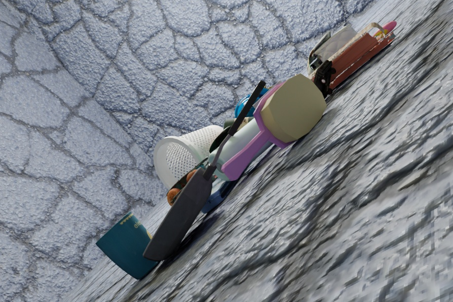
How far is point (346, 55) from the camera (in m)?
0.871
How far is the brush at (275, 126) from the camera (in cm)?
73.3
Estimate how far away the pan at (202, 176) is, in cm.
77.1
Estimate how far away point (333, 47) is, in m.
1.098
